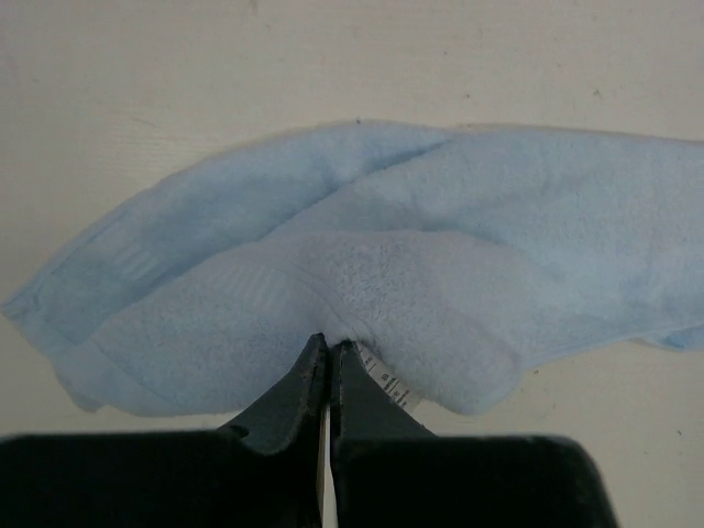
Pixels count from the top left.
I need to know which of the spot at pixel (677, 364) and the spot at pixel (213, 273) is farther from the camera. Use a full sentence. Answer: Of the spot at pixel (677, 364) and the spot at pixel (213, 273), the camera is farther from the spot at pixel (677, 364).
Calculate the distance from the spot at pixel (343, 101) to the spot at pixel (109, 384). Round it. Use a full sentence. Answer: Measured point to point, the spot at pixel (343, 101) and the spot at pixel (109, 384) are 20 centimeters apart.
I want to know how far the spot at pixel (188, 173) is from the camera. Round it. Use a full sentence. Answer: The distance from the camera to the spot at pixel (188, 173) is 23 centimeters.
